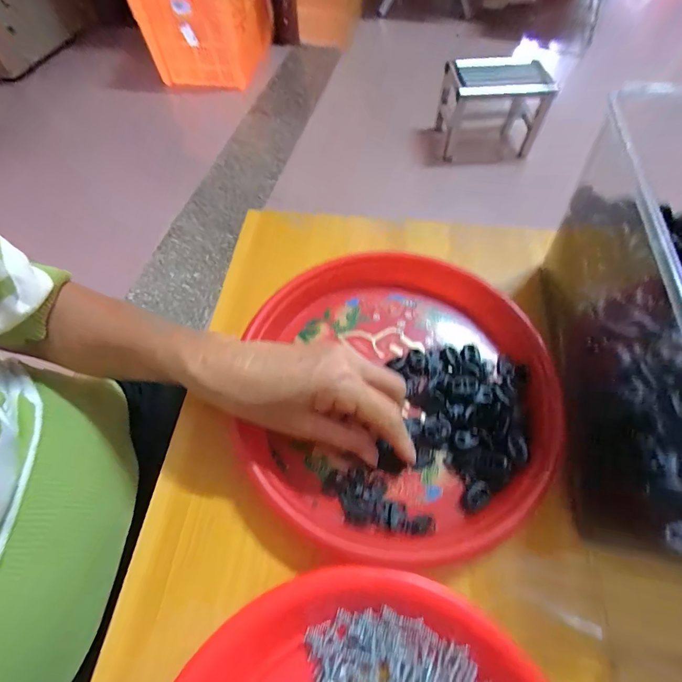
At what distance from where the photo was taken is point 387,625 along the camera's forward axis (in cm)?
21.0

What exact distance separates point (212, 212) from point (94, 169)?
3.420ft

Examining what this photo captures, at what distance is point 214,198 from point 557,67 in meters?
2.25

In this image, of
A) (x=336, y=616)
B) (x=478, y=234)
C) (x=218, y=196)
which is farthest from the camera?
(x=218, y=196)

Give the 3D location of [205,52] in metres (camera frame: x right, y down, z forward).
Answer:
(-0.516, -1.103, 1.380)

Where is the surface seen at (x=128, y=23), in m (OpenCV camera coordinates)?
(-0.814, -1.219, 1.388)

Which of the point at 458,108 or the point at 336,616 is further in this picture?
the point at 458,108

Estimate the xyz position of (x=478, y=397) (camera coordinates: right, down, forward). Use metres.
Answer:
(0.103, 0.043, 0.271)

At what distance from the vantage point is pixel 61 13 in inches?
56.25

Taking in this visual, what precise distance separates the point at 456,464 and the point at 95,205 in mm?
2115

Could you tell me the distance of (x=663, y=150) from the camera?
28.0 centimetres

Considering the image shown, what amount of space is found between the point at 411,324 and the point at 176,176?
177.5 cm

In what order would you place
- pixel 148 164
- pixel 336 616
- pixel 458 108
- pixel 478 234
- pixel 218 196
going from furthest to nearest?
pixel 148 164 > pixel 458 108 > pixel 218 196 > pixel 478 234 > pixel 336 616

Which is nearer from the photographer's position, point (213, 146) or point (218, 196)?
point (218, 196)

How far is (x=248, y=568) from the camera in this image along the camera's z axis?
25.8 cm

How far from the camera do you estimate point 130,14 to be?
136.2 cm

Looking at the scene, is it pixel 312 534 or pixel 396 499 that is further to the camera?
pixel 396 499

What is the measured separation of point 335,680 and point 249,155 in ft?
4.62

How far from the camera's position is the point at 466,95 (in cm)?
120.1

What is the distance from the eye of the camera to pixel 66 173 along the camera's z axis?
5.608ft

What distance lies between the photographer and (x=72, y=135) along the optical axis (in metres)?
1.67

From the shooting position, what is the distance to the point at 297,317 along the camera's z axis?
0.32 metres

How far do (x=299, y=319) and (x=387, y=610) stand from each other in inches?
8.61
